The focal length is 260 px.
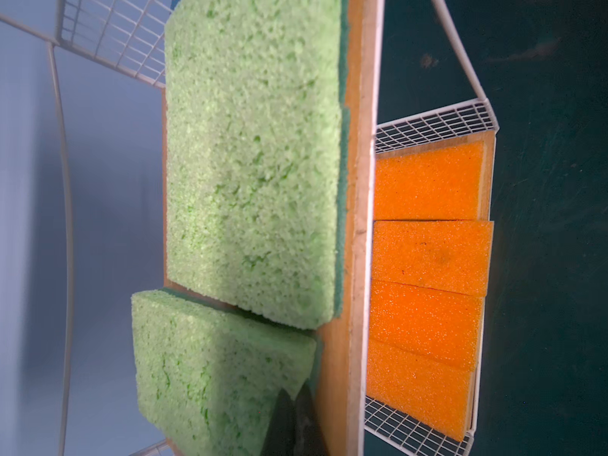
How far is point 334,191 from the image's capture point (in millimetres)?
85

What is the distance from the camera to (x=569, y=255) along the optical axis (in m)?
0.236

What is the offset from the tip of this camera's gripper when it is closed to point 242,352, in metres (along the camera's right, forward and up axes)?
(-0.018, 0.004, 0.016)

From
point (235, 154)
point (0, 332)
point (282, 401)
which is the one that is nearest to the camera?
point (282, 401)

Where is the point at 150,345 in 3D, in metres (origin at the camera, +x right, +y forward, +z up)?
(-0.085, 0.133, -0.061)

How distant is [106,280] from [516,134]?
1.541 feet

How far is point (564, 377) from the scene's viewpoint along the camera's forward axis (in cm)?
22.8

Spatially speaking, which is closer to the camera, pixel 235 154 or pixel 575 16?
pixel 235 154

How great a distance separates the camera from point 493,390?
0.844 ft

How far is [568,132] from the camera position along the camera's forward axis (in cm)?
24.7

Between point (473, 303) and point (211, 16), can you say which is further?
point (473, 303)

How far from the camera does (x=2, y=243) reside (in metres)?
0.236

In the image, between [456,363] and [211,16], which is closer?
[211,16]

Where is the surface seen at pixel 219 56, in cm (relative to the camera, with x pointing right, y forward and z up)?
(-3.7, 11.6, 6.8)

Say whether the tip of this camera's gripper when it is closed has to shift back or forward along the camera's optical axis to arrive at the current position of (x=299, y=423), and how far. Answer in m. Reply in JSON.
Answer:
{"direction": "back", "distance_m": 0.019}

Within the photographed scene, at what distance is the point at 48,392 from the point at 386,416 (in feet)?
1.250

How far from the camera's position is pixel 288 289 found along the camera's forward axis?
90 mm

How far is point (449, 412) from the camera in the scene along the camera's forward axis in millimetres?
250

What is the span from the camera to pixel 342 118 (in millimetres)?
88

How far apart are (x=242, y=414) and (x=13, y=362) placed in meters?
0.310

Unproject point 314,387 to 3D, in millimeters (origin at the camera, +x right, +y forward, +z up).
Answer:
(4, 92, -57)

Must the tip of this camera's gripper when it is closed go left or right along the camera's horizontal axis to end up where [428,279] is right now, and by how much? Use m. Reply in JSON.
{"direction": "right", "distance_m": 0.136}

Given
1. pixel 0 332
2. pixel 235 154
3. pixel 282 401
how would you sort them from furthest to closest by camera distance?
pixel 0 332, pixel 235 154, pixel 282 401

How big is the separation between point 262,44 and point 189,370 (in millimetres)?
129

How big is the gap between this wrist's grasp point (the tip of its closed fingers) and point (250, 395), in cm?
1.4

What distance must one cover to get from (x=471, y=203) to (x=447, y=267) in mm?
62

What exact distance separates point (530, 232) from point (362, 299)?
0.253 meters
